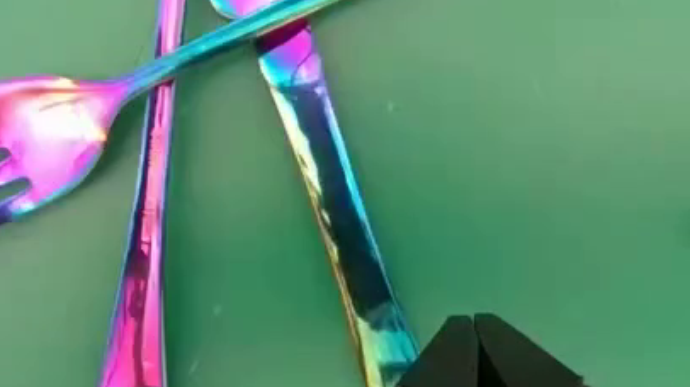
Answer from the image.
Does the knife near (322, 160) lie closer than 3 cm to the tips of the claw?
no
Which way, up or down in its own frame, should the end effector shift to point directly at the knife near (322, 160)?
up
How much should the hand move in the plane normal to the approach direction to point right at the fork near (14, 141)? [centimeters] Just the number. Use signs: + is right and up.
[-9.9, 3.7]
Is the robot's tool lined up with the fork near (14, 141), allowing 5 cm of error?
no
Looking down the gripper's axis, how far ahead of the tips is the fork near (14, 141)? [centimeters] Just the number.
2.1
